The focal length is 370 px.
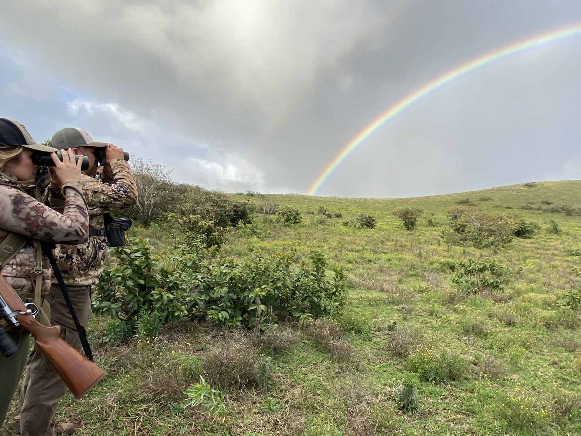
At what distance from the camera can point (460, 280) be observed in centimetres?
1047

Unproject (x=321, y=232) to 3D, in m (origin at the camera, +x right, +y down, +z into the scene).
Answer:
(1.82, 0.95, 21.08)

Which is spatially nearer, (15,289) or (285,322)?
(15,289)

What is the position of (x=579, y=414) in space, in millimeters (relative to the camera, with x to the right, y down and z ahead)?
(3489, 2384, 4185)

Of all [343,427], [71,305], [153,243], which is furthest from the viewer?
[153,243]

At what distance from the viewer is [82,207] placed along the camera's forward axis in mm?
2395

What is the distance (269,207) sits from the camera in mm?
27577

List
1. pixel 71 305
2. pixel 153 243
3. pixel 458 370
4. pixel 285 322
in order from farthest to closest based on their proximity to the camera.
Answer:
pixel 153 243 > pixel 285 322 > pixel 458 370 > pixel 71 305

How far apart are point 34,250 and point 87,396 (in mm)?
2558

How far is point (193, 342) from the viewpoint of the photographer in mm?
5424

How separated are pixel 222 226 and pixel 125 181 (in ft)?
48.7

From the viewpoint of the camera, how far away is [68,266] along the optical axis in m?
2.97

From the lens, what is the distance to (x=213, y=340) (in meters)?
5.48

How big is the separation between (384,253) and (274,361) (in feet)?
36.6

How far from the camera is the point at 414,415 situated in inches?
160

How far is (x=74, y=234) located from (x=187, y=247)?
539 cm

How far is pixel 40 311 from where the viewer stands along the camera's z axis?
231 cm

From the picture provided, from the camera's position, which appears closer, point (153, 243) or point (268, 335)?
point (268, 335)

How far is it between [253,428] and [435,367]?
8.96 feet

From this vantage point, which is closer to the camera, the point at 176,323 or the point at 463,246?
the point at 176,323

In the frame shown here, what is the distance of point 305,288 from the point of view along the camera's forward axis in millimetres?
6544

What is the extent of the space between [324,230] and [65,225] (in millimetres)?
20060

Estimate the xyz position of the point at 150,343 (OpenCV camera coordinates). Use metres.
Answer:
(-1.94, 1.78, 5.15)
